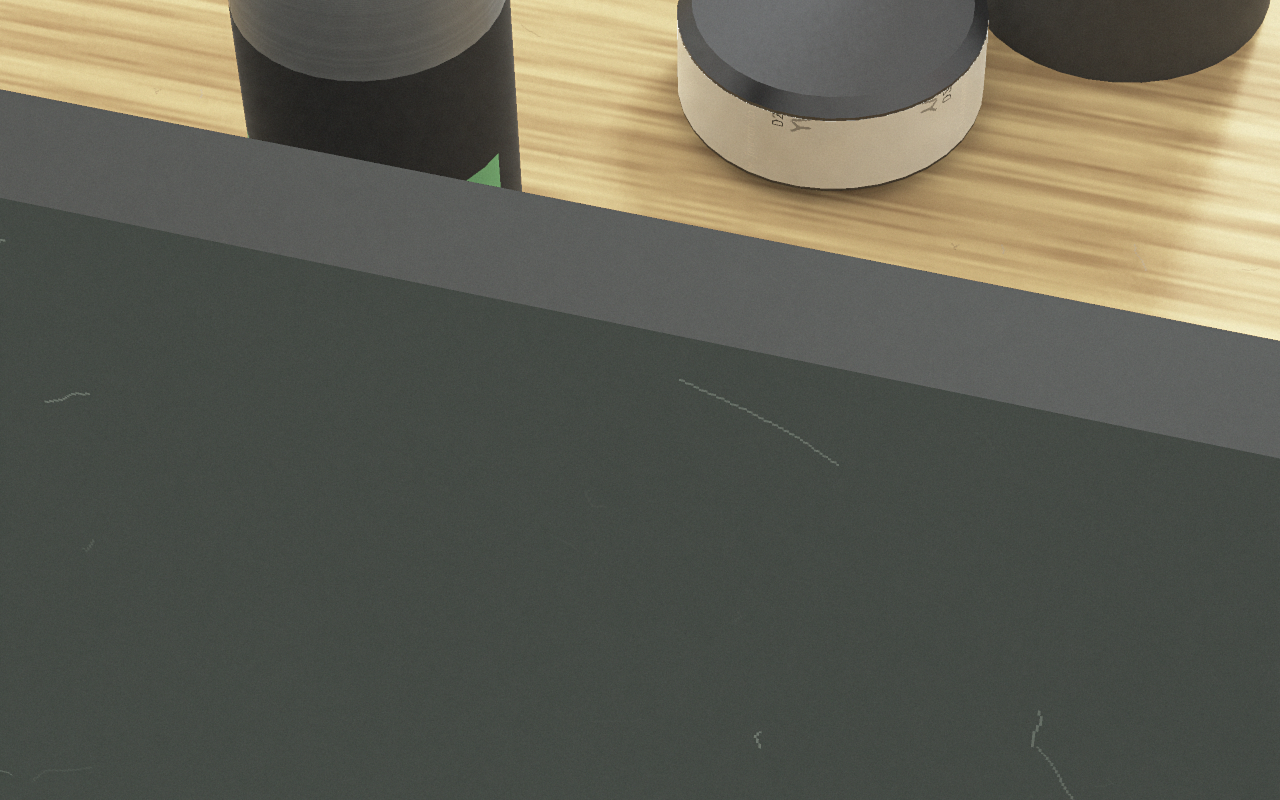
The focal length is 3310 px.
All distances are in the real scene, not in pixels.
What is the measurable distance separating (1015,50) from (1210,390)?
523 mm

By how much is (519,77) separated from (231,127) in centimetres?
8.2

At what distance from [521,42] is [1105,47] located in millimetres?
165

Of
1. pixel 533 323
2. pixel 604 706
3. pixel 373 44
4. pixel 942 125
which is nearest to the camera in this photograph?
pixel 533 323

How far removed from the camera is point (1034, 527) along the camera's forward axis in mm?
440

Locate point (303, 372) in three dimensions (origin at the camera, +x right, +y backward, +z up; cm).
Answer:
(-4.7, -46.1, 0.4)

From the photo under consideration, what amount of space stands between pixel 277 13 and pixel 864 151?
200 millimetres

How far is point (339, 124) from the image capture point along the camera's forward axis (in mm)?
765

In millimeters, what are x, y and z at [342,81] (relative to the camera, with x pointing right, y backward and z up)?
(-68, -754, 72)

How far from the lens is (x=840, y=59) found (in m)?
0.885

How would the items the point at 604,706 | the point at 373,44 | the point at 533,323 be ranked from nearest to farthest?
1. the point at 533,323
2. the point at 604,706
3. the point at 373,44

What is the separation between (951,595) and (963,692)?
0.021 meters

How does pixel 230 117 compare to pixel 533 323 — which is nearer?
pixel 533 323

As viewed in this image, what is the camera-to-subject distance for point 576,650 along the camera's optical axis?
49.1 cm

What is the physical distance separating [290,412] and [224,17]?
50.2cm

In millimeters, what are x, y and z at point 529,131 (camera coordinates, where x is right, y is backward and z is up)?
(-31, -919, 74)

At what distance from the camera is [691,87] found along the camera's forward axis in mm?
902

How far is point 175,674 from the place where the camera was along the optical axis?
52.7cm

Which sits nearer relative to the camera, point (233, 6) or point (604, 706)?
point (604, 706)

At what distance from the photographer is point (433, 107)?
30.14 inches

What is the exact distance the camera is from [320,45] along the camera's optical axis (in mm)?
747

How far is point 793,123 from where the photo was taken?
880 millimetres
